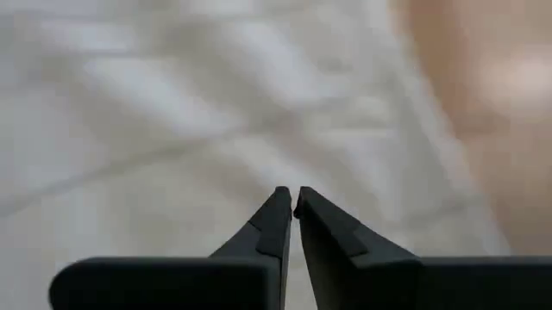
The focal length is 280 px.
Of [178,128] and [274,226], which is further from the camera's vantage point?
[178,128]

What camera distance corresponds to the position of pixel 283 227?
0.071m

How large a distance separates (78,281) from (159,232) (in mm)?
133

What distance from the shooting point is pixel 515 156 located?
6.88 inches

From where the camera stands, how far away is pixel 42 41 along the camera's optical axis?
0.153 metres

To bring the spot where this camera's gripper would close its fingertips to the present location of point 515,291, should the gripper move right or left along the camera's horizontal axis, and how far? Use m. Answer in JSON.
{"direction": "right", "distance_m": 0.020}

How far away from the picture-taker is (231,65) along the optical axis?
0.160 metres

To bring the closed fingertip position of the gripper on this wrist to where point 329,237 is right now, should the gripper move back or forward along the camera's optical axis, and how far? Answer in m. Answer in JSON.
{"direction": "back", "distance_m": 0.041}

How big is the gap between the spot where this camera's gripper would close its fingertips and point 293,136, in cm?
6.1

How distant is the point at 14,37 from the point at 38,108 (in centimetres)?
4.1

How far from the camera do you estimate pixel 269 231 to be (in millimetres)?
69

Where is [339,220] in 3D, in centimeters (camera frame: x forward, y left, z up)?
(7.6, -1.7, -1.7)

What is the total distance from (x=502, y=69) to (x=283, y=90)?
141mm

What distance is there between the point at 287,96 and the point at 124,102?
0.300 ft

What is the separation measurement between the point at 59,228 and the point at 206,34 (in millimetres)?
134

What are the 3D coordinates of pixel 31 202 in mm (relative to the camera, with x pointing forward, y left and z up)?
(150, 133, -26)

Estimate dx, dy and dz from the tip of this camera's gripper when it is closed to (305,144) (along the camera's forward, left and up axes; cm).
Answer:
(5.3, -0.6, 2.5)

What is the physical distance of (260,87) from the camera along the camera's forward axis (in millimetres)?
161

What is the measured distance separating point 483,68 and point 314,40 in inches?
4.32

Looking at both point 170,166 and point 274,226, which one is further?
point 170,166

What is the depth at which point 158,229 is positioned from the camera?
6.17 inches

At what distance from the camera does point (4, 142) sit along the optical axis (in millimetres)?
149

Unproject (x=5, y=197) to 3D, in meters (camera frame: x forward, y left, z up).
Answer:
(0.148, 0.145, -0.022)

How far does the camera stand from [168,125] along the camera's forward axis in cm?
15.7

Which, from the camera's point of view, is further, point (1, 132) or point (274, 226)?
point (1, 132)
